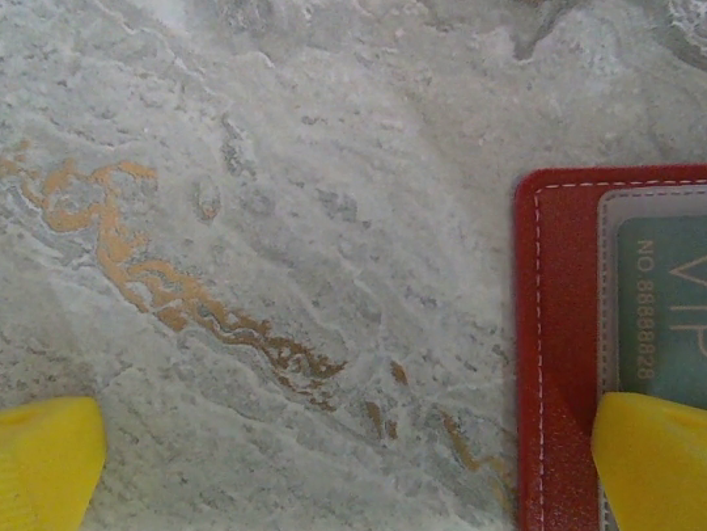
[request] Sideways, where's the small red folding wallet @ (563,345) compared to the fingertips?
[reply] right: 0.040 meters
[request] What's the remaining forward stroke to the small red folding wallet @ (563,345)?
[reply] 0.008 meters
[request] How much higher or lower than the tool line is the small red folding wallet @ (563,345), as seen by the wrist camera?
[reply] up: 0.011 meters
